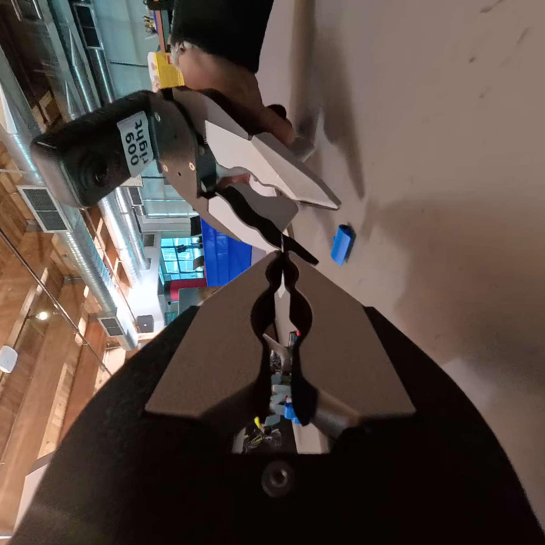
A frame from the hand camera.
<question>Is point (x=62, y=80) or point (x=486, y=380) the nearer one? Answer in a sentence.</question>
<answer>It looks like point (x=486, y=380) is nearer.</answer>
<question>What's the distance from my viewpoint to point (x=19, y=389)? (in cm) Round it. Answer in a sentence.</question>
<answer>Its depth is about 385 centimetres.</answer>
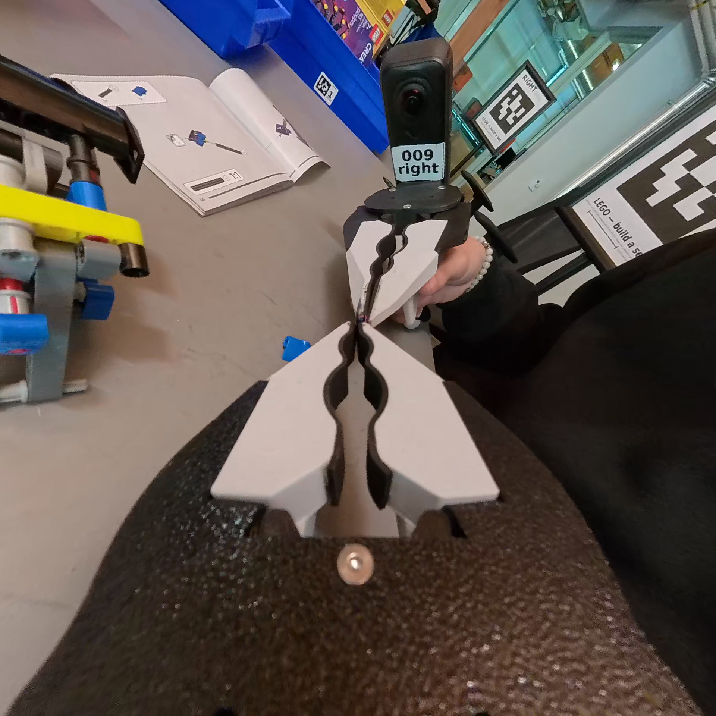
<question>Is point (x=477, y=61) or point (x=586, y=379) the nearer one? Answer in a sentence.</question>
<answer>It looks like point (x=586, y=379) is nearer.</answer>
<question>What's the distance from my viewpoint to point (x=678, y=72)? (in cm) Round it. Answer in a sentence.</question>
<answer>Its depth is about 267 centimetres.</answer>
